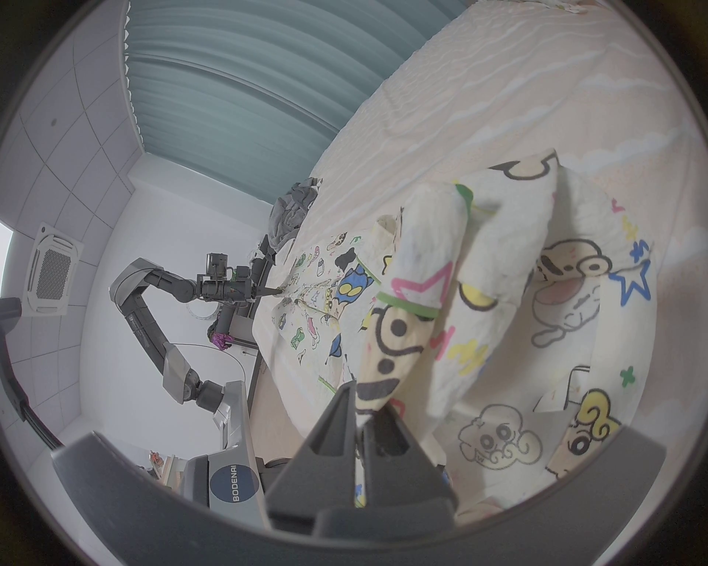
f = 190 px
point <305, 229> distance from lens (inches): 27.7
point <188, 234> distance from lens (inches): 79.4
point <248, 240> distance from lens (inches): 97.6
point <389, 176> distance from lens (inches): 10.3
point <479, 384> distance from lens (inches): 3.3
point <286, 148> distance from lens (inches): 61.1
